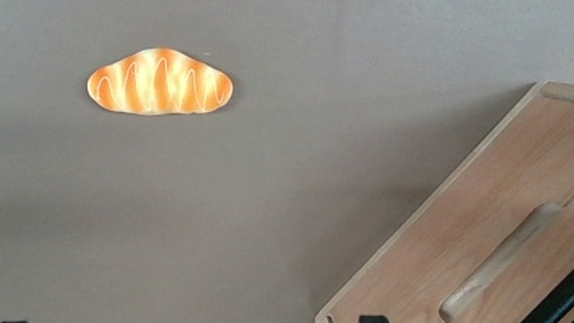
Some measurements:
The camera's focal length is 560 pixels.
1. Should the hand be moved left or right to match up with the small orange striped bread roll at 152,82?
left
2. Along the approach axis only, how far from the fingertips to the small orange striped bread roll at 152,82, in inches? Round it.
14
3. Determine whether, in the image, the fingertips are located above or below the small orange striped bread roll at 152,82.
below
